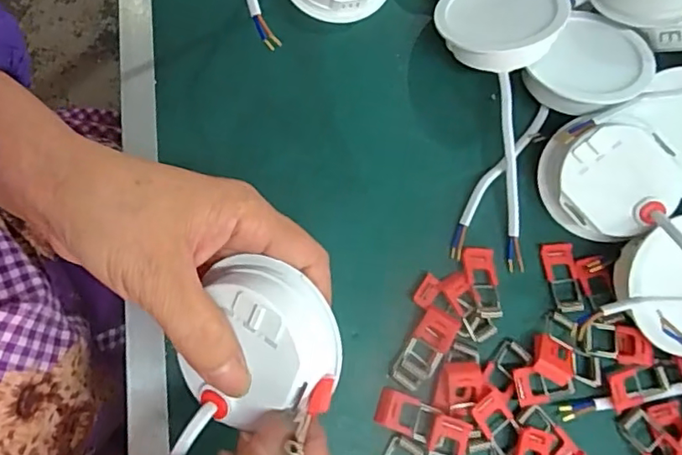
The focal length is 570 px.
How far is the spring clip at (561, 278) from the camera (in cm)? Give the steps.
Opposite edges: (554, 243), (568, 313)
Real span ≈ 4.0 cm
Span in the image = √((568 − 554)² + (313 − 243)²) = 71 px
Distance = focal length × real span ÷ span in the image = 570 × 4.0 ÷ 71 = 32.1 cm
